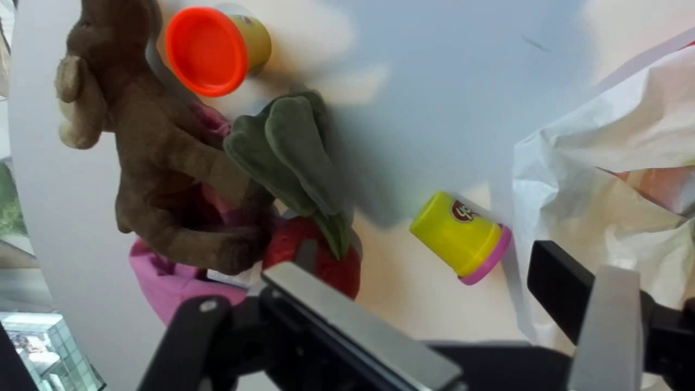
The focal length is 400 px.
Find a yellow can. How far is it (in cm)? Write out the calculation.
Position in the image: (453, 236)
Edge pixels: (427, 200), (495, 265)
Size in the image = sqrt((495 - 427)^2 + (265 - 200)^2) = 94 px
Real size ≈ 6.1 cm
Depth = focal length * real size / size in the image = 400 * 6.1 / 94 = 26.0 cm
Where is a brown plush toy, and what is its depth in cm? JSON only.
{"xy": [158, 135], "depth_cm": 26.6}
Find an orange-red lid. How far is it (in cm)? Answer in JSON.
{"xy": [207, 51], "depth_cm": 24.3}
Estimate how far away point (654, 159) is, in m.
0.224
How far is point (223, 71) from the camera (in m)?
0.246
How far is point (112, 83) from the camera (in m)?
0.269
